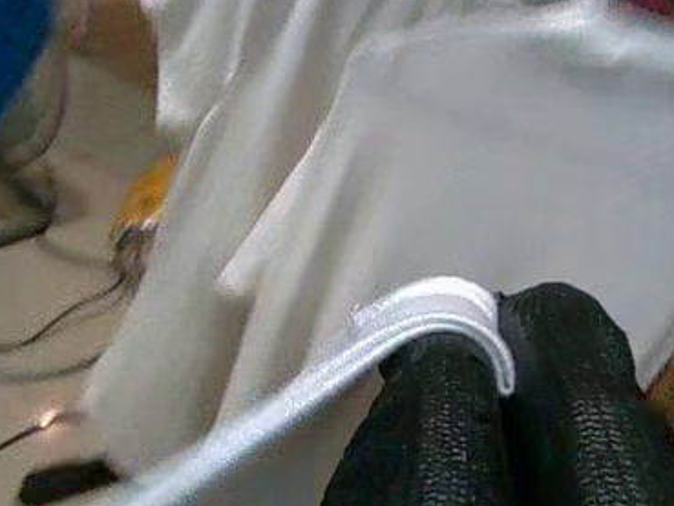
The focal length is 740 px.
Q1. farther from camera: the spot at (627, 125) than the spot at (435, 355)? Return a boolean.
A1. True

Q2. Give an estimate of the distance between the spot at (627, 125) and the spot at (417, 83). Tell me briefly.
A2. 14.5 centimeters or so.

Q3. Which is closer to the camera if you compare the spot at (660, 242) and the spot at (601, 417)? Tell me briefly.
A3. Looks like the spot at (601, 417).

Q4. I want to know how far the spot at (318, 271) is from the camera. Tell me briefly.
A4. About 57.9 centimeters from the camera.

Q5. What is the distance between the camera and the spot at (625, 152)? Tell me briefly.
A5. Roughly 47.6 centimeters.

